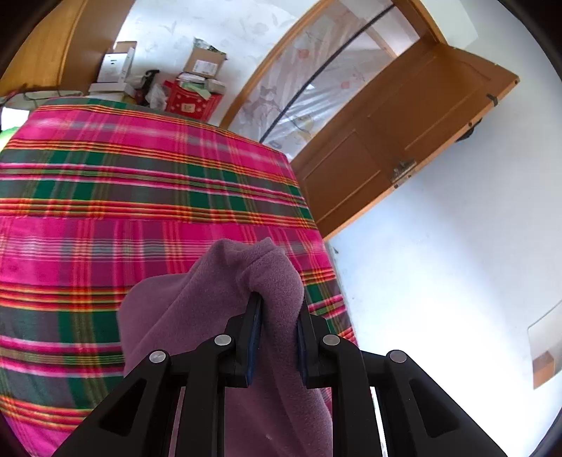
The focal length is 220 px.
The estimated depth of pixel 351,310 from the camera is 1.46 m.
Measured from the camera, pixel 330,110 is 1.62 m away.
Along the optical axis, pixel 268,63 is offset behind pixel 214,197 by 0.60 m.
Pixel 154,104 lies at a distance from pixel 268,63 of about 0.72 m.
